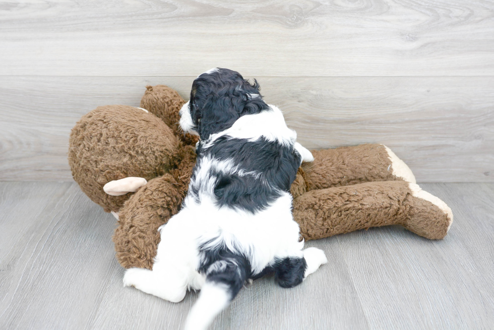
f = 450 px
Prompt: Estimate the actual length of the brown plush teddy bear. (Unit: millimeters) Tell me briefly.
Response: I make the brown plush teddy bear about 550 mm.

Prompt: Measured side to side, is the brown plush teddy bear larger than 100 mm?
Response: yes

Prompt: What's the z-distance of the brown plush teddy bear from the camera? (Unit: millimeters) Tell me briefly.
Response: Roughly 629 mm.

